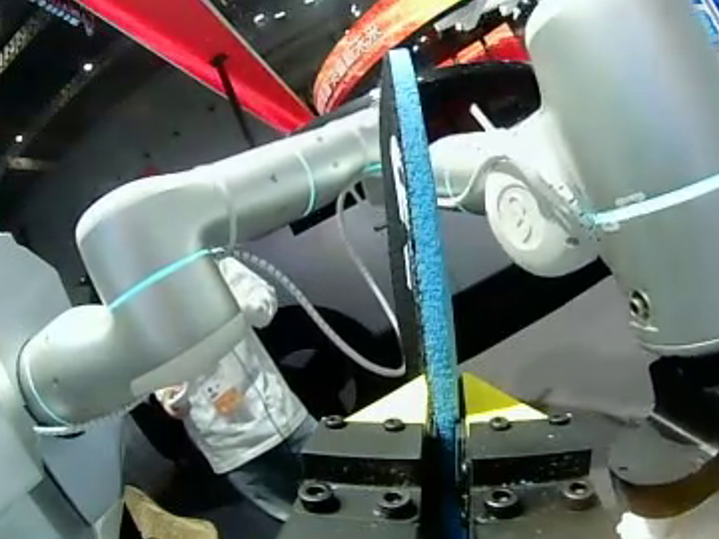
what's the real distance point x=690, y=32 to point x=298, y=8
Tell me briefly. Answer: 7.39 meters or so.
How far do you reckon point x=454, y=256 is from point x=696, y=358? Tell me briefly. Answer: Just about 2.52 meters.
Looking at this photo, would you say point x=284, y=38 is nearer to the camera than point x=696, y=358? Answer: no
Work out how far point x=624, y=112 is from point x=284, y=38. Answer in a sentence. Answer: It's about 7.50 meters.
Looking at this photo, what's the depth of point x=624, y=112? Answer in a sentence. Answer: That's 0.14 meters.
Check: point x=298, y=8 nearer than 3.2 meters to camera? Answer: no
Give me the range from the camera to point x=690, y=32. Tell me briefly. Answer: Depth: 0.12 meters.
